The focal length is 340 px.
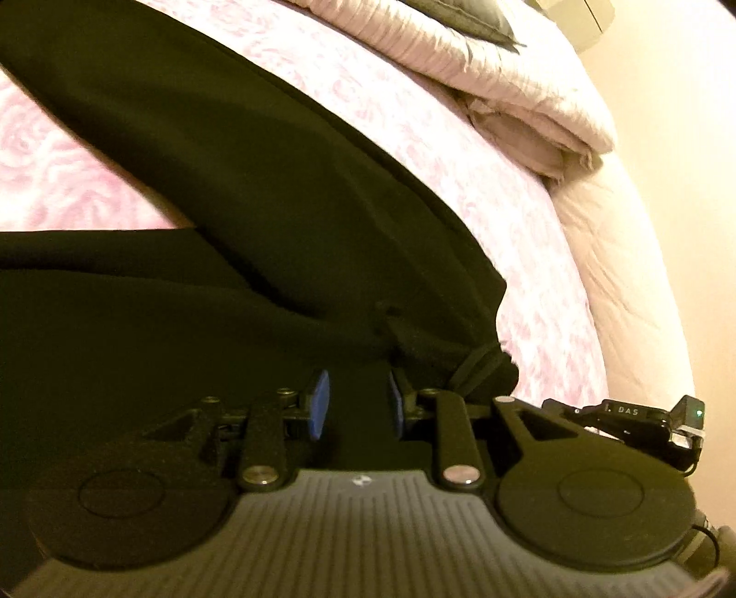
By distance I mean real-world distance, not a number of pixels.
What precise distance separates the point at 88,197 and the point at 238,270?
4.97 inches

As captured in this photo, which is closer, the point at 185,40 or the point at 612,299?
the point at 185,40

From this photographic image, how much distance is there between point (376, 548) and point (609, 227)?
42.90 inches

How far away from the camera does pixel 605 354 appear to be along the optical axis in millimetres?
748

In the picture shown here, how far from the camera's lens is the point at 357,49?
19.43 inches

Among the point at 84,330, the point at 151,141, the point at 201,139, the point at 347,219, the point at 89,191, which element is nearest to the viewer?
the point at 84,330

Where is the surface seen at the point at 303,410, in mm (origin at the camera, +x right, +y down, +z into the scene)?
(-18, 35, 100)

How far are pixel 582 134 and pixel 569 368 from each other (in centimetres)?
64.3

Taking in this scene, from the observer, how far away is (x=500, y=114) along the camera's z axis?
0.732m

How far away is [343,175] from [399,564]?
1.045 ft

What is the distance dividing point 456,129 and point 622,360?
72.2 centimetres

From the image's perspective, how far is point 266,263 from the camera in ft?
0.753

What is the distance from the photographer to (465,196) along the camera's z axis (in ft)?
1.735

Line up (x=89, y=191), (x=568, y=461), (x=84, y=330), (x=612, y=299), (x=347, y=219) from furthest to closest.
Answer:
(x=612, y=299)
(x=347, y=219)
(x=89, y=191)
(x=84, y=330)
(x=568, y=461)

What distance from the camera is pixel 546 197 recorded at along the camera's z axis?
35.96 inches

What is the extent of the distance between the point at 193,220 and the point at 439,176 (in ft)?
1.275

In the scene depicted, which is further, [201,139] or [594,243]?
[594,243]

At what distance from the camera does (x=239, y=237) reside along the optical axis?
224 mm

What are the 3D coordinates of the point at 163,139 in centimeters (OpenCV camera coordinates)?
(-15.2, -11.9, 20.8)

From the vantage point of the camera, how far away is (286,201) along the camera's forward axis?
10.35 inches

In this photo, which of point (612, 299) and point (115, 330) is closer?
point (115, 330)

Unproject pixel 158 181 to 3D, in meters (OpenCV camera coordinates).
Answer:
(-0.148, -0.082, 0.205)

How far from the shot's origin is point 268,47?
1.157 ft
